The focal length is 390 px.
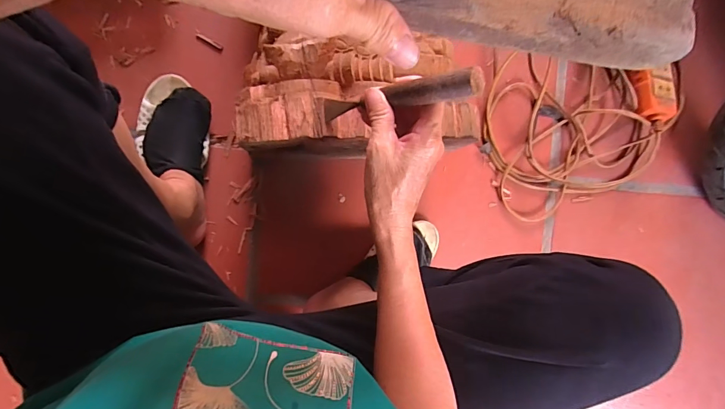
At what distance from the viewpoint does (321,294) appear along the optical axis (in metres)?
0.610

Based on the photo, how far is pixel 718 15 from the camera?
0.851 meters

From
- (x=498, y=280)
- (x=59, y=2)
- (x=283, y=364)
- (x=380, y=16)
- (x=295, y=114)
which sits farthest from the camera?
(x=59, y=2)

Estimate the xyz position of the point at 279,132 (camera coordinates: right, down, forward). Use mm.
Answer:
(-91, -79, 432)

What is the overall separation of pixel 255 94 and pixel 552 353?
39.1 centimetres

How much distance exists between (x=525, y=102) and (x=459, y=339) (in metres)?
0.480

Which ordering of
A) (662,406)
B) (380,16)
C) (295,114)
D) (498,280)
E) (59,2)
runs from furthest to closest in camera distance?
1. (662,406)
2. (59,2)
3. (295,114)
4. (498,280)
5. (380,16)

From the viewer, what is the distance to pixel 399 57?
19.7 cm

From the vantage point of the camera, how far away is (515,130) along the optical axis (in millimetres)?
687

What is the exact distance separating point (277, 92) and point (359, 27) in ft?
0.930

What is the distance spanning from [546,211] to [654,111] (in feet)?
0.749

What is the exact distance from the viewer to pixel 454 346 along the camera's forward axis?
1.200ft

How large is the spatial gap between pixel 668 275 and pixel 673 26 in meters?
0.755

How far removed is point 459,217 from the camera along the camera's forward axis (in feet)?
2.263

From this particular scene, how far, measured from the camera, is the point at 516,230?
696 mm

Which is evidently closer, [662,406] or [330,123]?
[330,123]

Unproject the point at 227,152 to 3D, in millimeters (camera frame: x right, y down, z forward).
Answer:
(-209, -80, 610)

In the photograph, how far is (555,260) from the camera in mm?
357

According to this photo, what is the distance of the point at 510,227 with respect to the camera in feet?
2.276

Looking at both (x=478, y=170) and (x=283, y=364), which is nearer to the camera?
(x=283, y=364)

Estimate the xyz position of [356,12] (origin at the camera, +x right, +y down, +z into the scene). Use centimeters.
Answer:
(-0.2, -8.2, 16.9)

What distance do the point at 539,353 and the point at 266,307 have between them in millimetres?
427

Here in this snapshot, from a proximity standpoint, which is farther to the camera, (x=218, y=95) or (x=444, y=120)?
(x=218, y=95)
